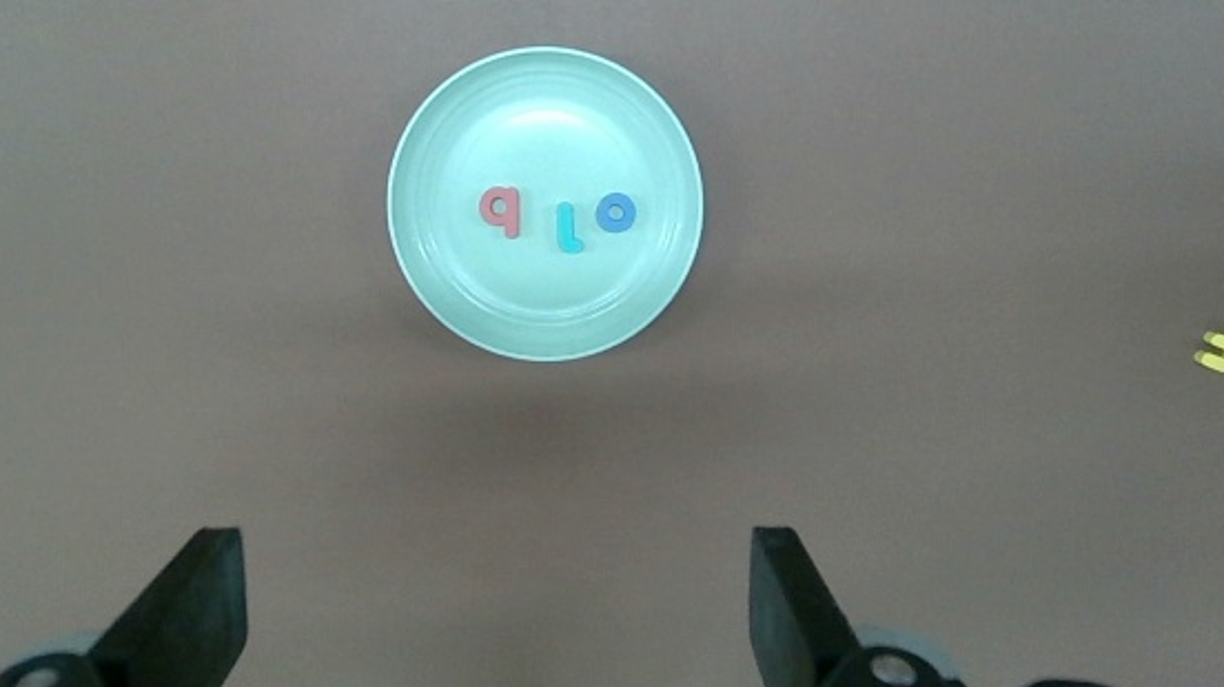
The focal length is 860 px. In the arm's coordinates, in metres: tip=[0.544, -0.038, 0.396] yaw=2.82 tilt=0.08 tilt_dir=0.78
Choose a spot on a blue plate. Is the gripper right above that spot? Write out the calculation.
Blue plate: pixel (544, 200)
Where the gripper would land: (561, 221)
Offset right in the picture ≈ -0.010 m
Offset up in the picture ≈ 0.014 m
Picture right, in the arm's axes = (cos(yaw), sin(yaw)) = (cos(2.82), sin(2.82)) = (-0.949, 0.316)
Picture up, in the arm's axes = (-sin(yaw), cos(yaw)) = (-0.316, -0.949)
Move = offset right · picture right + offset up · picture up = -0.010 · (-0.949, 0.316) + 0.014 · (-0.316, -0.949) = (0.005, -0.016) m
New position = tip + move = (0.544, -0.038) + (0.005, -0.016) = (0.549, -0.054) m
Length of the move = √(0.005² + (-0.016)²) = 0.017 m
Lined up (within 0.02 m)? 0.017 < 0.02, so yes
